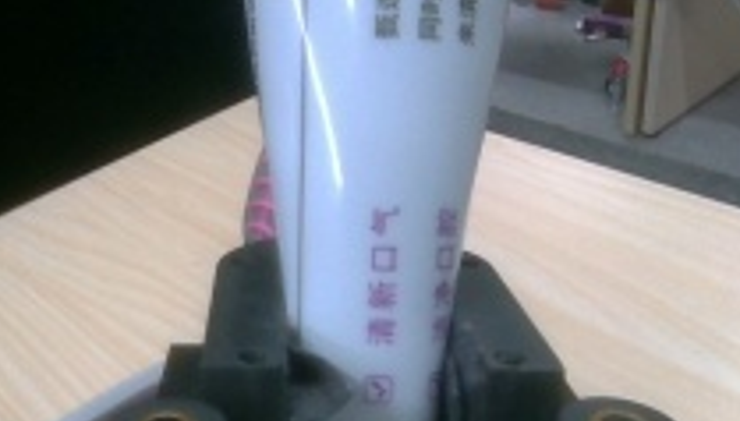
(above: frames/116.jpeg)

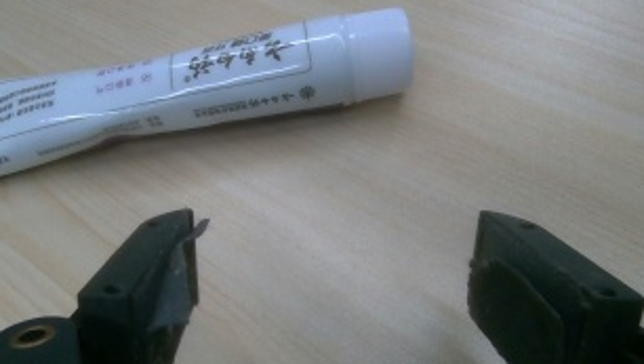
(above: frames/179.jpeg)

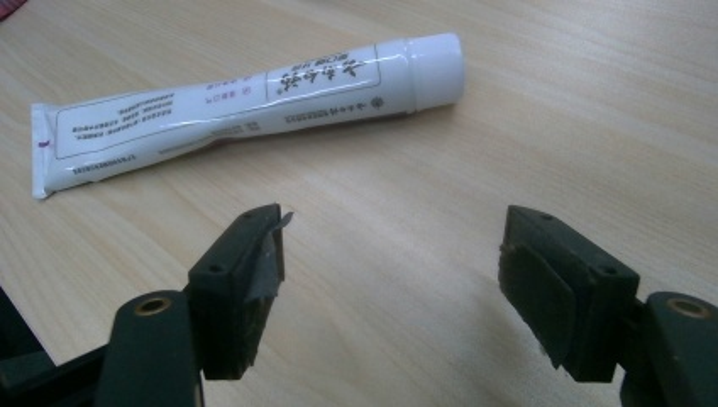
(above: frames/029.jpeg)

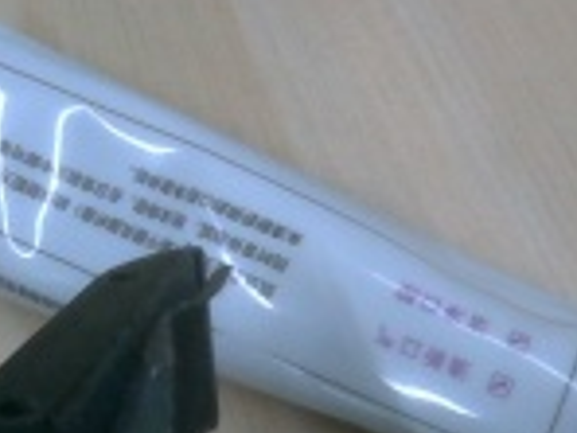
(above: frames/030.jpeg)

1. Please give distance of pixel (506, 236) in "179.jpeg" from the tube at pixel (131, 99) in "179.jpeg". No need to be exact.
12 cm
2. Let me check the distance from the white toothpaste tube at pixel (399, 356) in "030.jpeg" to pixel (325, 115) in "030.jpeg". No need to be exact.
6 cm
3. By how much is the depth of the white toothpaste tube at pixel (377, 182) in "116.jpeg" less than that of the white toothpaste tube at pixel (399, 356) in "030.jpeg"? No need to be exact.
4 cm
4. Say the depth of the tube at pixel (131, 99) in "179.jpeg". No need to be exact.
15 cm
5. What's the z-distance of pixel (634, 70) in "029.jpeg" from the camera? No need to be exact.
16 cm
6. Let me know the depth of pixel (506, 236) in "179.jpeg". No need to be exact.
9 cm
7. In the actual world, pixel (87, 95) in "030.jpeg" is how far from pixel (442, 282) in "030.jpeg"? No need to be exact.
7 cm
